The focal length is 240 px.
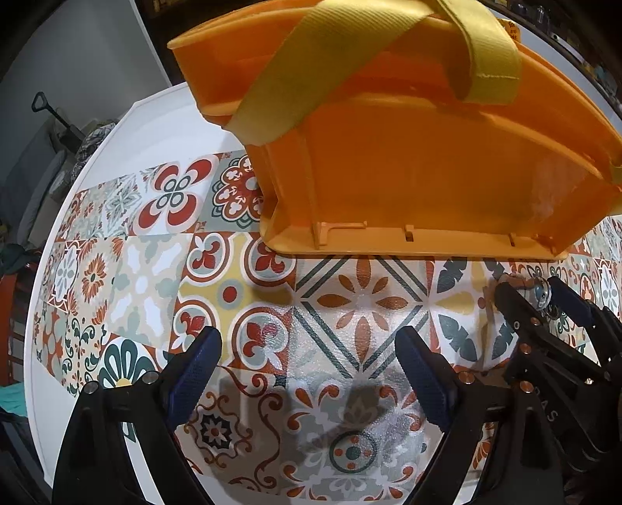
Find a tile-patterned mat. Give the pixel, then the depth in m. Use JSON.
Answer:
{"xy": [155, 253], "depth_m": 0.182}

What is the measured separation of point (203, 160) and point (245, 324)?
0.181m

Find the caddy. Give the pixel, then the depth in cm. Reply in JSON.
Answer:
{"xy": [407, 167], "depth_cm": 9.1}

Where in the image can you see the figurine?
(541, 295)

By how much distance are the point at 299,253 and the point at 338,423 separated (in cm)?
11.1

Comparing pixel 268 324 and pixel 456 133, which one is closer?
pixel 456 133

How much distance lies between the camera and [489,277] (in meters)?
0.144

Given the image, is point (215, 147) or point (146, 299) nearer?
point (146, 299)

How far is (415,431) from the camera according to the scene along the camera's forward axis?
112 millimetres

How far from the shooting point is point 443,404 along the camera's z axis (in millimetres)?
60

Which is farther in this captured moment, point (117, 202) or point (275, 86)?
point (117, 202)

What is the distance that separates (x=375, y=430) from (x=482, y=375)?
0.083 meters

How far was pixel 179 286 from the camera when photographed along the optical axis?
0.548 ft

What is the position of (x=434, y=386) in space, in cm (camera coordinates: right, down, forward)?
(4.5, 4.3, 6.8)

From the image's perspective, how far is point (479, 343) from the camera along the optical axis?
0.128m

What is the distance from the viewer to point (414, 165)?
89 millimetres

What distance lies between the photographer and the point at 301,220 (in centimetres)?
14.6

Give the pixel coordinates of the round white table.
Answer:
[120, 129]

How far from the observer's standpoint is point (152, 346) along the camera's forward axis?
15.0cm

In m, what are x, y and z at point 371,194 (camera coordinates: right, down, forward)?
(0.032, -0.036, 0.116)

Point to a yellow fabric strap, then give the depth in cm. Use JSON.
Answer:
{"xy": [303, 70], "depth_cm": 4.4}

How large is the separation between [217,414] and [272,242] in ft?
0.404
